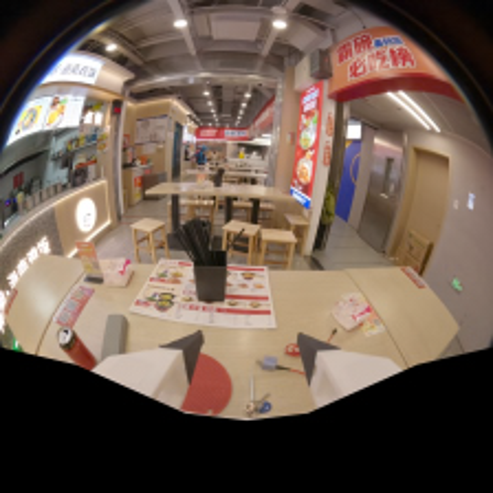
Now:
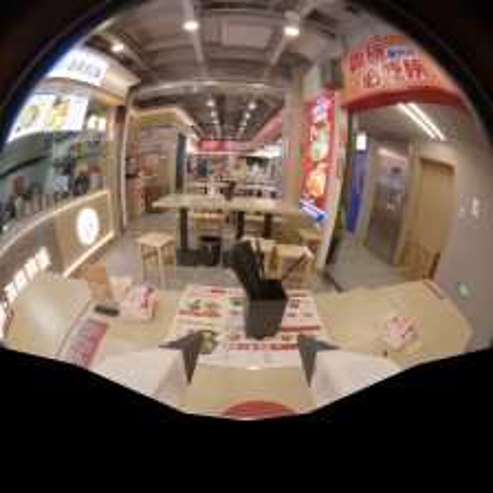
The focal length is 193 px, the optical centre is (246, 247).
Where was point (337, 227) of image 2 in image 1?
[326, 214]
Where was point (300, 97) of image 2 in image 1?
[291, 87]
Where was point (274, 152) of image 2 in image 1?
[268, 140]
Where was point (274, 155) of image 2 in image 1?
[268, 143]
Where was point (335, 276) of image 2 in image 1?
[323, 261]
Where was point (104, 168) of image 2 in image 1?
[101, 159]
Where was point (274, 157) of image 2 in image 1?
[269, 145]
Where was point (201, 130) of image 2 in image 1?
[199, 119]
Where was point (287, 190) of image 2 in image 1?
[277, 177]
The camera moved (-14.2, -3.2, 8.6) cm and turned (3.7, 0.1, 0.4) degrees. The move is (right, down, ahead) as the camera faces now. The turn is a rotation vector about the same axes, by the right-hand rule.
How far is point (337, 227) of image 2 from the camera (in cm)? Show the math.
In image 1: (326, 214)
Lens distortion: too large to triangulate
Depth ≈ 230.3 cm
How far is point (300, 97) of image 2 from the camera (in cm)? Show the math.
In image 1: (291, 87)
Lens distortion: too large to triangulate
Depth ≈ 210.4 cm
